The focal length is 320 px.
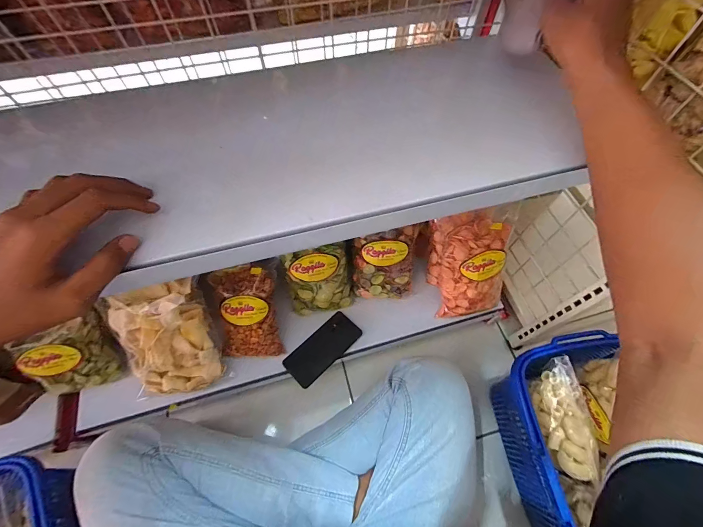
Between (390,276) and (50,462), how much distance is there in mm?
726

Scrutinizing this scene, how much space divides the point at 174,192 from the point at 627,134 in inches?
29.43

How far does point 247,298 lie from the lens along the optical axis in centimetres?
59.7

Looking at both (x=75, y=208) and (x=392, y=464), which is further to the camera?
(x=392, y=464)

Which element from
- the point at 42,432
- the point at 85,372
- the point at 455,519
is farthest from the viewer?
the point at 42,432

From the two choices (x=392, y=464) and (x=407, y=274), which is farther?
(x=407, y=274)

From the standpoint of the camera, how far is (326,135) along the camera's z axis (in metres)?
0.67

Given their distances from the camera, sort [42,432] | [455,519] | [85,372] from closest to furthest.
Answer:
1. [455,519]
2. [85,372]
3. [42,432]

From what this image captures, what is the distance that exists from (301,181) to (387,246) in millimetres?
267

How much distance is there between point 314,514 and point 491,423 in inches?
16.32

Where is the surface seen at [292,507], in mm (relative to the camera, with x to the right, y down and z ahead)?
(-97, 405, 524)

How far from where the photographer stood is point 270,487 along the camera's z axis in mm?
517

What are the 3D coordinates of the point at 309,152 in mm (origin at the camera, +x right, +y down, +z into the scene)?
(-91, -242, 691)

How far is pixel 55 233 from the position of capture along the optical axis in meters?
0.25

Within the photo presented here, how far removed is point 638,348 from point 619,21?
30.4 cm

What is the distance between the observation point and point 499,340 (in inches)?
31.53

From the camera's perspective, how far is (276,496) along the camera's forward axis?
51.8 centimetres

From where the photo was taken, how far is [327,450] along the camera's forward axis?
1.961ft

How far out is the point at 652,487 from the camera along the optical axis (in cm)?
19.6

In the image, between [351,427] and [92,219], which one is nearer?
[92,219]

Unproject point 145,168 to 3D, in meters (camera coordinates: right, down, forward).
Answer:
(-0.412, -0.191, 0.633)

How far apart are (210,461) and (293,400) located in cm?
23.1

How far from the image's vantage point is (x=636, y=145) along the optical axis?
28.4 cm
